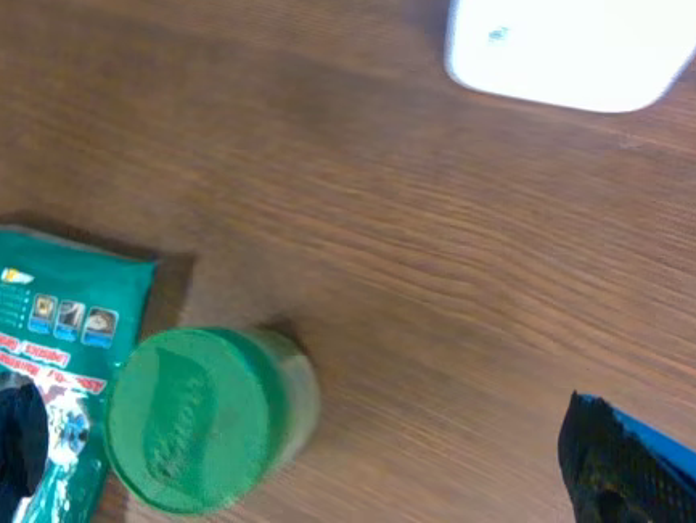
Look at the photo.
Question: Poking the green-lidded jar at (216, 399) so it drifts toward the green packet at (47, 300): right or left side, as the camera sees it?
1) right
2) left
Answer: 1

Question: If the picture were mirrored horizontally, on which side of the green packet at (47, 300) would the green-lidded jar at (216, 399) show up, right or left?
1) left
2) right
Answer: 1

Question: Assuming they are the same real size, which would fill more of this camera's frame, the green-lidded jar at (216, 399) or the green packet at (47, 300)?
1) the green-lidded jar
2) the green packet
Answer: 1

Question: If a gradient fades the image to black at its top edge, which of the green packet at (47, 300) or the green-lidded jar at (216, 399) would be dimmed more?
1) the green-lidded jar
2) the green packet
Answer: 2

